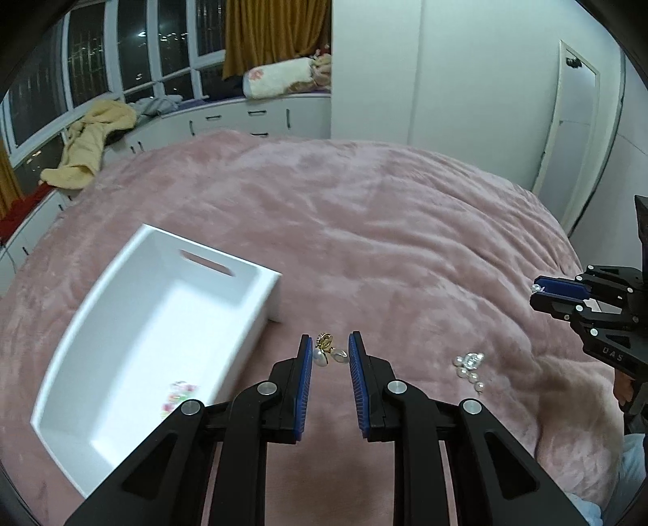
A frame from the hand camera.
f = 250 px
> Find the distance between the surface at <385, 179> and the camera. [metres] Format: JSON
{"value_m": 0.493}
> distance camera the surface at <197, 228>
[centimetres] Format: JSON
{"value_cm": 38.0}
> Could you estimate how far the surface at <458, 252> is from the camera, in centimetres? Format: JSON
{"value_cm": 35.9}
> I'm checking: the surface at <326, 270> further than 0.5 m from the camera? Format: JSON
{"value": false}
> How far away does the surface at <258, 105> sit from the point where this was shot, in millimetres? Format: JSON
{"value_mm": 1277}
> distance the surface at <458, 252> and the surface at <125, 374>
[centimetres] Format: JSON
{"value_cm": 51.2}
